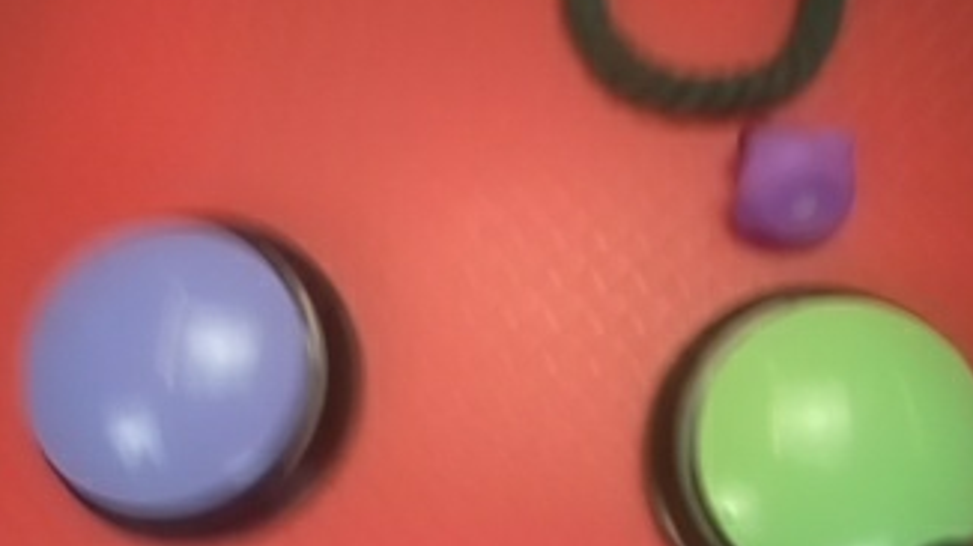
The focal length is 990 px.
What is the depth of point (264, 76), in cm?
28.1
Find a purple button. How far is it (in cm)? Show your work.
Pixel: (174, 356)
Edge pixels: (38, 441), (300, 298)
Apparent size = sqrt((300 - 38)**2 + (441 - 298)**2) = 298 px
True size ~ 7.2 cm
Depth = focal length * true size / apparent size = 990 * 7.2 / 298 = 23.9 cm
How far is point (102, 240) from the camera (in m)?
0.27
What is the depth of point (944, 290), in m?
0.27
